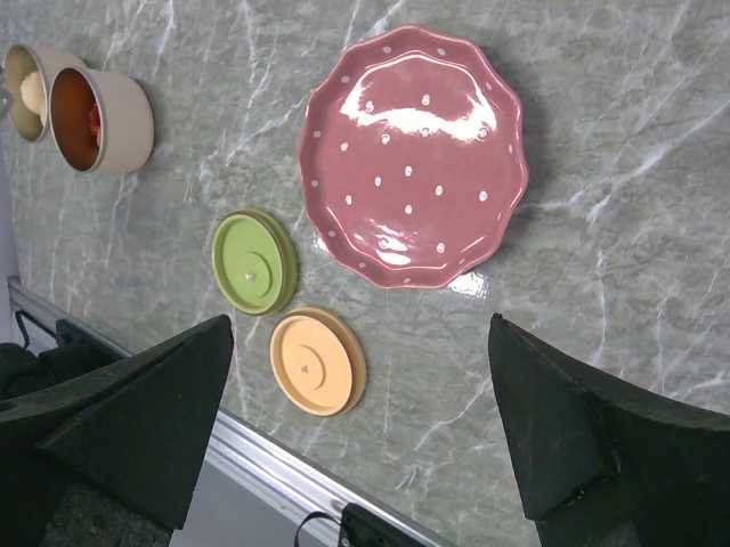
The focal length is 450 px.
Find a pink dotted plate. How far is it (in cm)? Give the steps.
Position in the image: (414, 165)
Edges: (398, 28), (426, 287)
Size in pixels = √((426 - 398)² + (287 - 28)²) = 261 px
Physical size ≈ 19.2 cm
Depth = focal length · physical size / size in pixels = 450 · 19.2 / 261 = 33.1 cm
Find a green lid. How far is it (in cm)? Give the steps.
Position in the image: (254, 259)
Edges: (241, 212), (267, 313)
Size in pixels = √((267 - 241)² + (313 - 212)²) = 104 px
Physical size ≈ 10.5 cm
Depth = focal length · physical size / size in pixels = 450 · 10.5 / 104 = 45.4 cm
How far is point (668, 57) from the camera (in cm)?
26.0
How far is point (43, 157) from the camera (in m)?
0.687
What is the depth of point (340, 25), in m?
0.370
